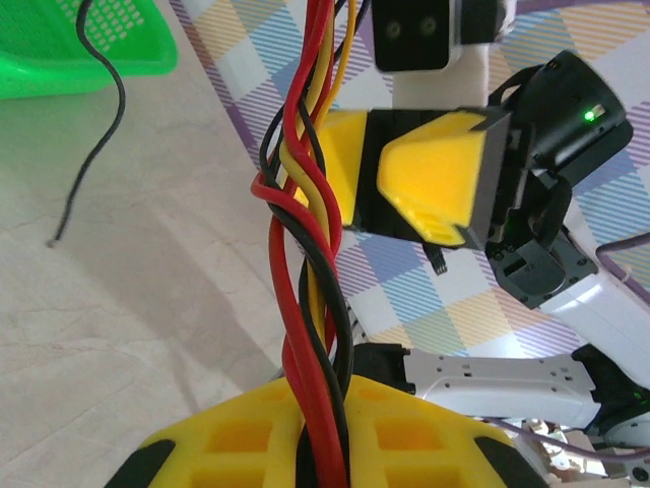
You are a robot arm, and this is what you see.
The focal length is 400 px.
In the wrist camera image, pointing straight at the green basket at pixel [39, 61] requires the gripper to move up.
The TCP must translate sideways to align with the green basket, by 19 cm to the left.
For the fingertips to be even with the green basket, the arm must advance 22 cm.
